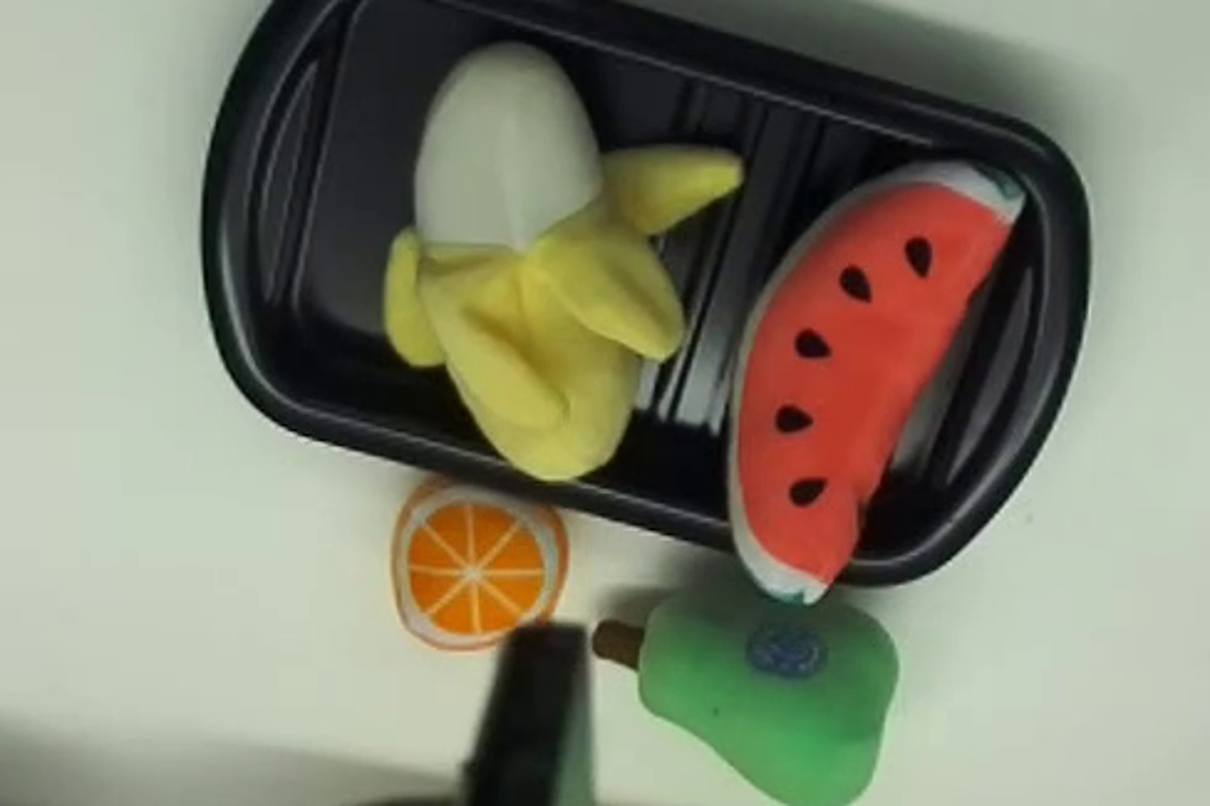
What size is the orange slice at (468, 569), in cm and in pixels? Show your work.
Actual span ≈ 5.3 cm
Opposite edges: (393, 551), (559, 592)
Apparent span = sqrt((559 - 393)^2 + (592 - 551)^2) = 171 px
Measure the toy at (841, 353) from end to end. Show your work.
Actual span ≈ 12.8 cm
Opposite edges: (741, 561), (935, 161)
Apparent span = sqrt((935 - 741)^2 + (561 - 161)^2) = 445 px
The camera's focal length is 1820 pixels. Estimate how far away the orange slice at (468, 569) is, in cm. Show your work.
Distance from the camera = focal length * actual span / apparent span = 1820 * 5.3 / 171 = 56.4 cm
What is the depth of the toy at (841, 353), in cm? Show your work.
Distance from the camera = focal length * actual span / apparent span = 1820 * 12.8 / 445 = 52.4 cm
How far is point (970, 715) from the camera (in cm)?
61.6
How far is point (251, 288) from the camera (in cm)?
54.1
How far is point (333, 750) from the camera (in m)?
0.63
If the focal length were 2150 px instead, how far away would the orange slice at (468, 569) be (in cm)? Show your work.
Distance from the camera = focal length * actual span / apparent span = 2150 * 5.3 / 171 = 66.6 cm
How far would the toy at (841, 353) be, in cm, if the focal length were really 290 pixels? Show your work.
Distance from the camera = focal length * actual span / apparent span = 290 * 12.8 / 445 = 8.3 cm
